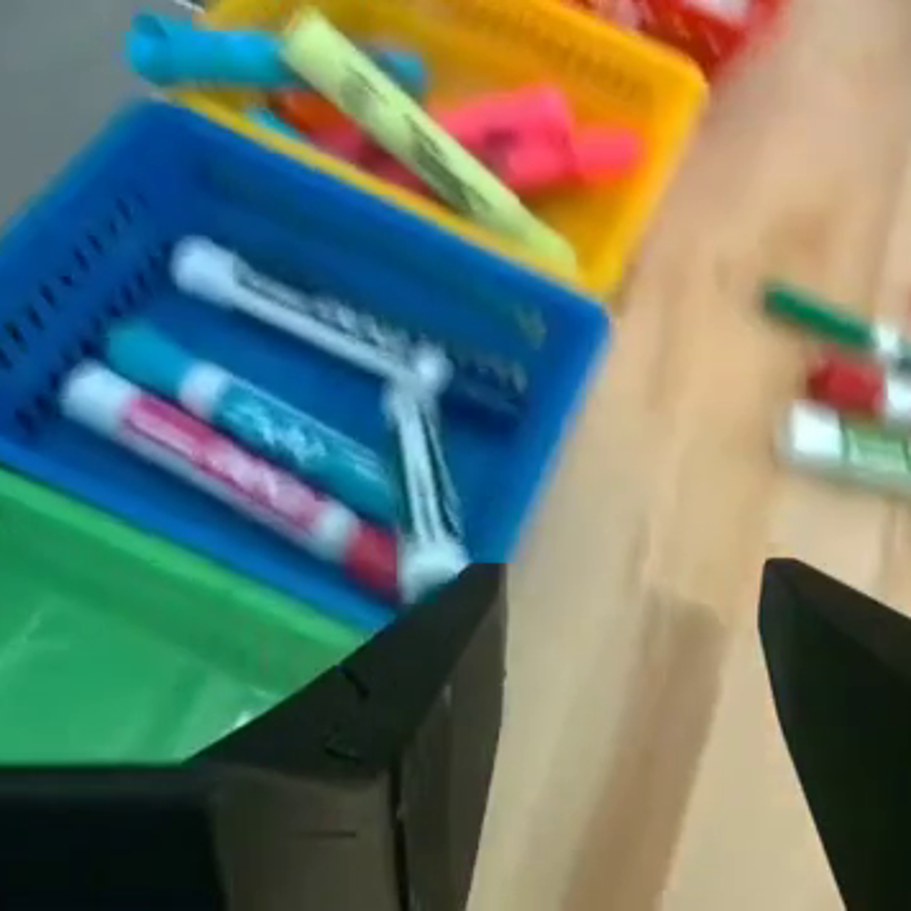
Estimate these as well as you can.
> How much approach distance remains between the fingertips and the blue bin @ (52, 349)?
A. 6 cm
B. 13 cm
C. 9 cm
B. 13 cm
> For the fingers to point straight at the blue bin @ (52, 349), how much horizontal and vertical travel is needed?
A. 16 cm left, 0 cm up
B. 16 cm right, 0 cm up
A. 16 cm left, 0 cm up
